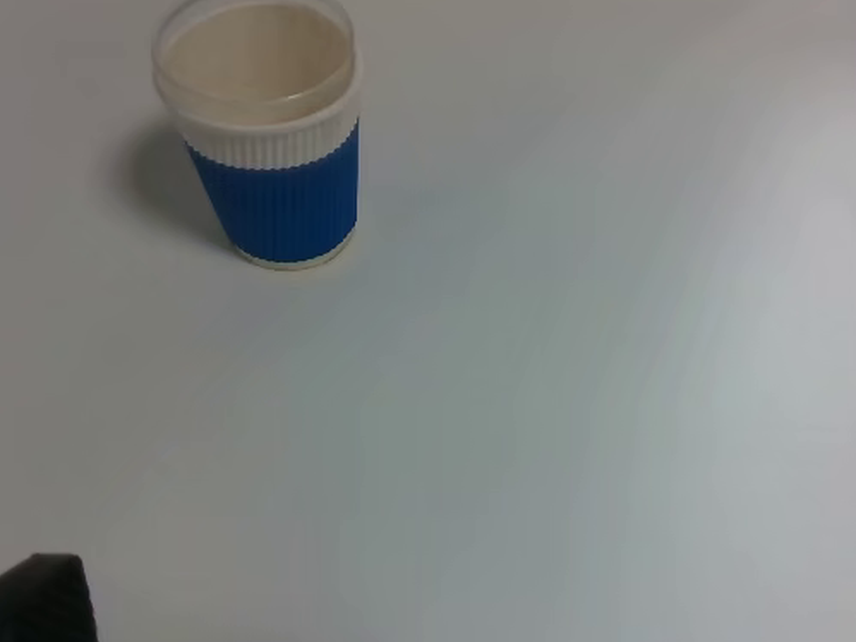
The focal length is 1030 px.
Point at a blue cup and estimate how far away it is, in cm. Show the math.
Pixel: (270, 148)
Edges: (174, 121), (359, 121)
Size in pixels = 359 - 174 = 185 px
Real size ≈ 7.0 cm
Depth = focal length * real size / size in pixels = 1030 * 7.0 / 185 = 39.0 cm
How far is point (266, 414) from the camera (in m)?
0.42
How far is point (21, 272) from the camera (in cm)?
45.8
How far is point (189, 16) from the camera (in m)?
0.40
